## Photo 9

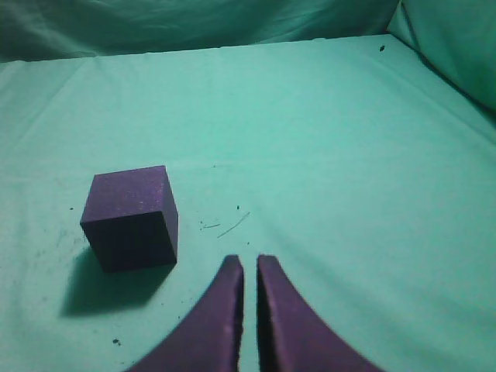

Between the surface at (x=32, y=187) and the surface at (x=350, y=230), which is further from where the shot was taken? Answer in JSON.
{"value": "surface at (x=32, y=187)"}
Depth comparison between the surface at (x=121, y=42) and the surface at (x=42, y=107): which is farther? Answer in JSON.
{"value": "surface at (x=121, y=42)"}
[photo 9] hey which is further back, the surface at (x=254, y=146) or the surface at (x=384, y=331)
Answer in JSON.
{"value": "surface at (x=254, y=146)"}
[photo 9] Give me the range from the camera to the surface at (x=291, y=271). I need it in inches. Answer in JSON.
{"value_in": 10.9}
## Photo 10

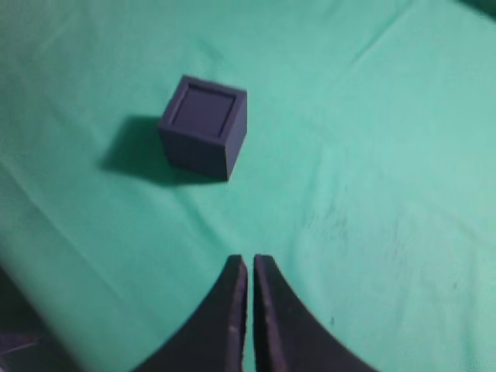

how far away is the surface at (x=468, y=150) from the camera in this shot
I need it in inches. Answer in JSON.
{"value_in": 19.3}
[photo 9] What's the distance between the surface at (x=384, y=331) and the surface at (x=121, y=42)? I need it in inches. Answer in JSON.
{"value_in": 23.8}
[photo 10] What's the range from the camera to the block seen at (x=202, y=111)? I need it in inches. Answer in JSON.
{"value_in": 16.8}
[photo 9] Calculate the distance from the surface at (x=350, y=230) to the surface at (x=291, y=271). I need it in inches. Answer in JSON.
{"value_in": 2.5}
